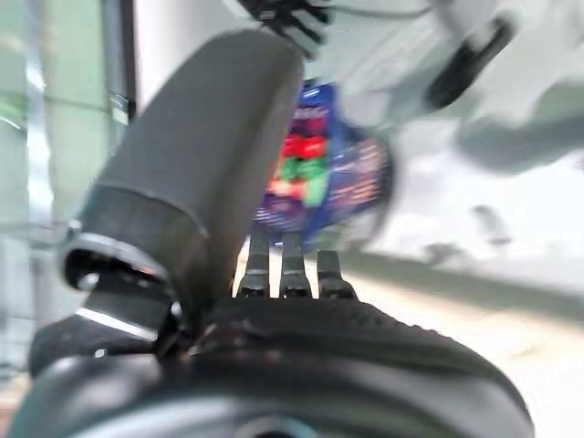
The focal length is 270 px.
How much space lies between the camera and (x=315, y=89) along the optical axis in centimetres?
48.2

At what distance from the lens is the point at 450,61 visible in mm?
595

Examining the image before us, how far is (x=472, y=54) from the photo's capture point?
55.9cm
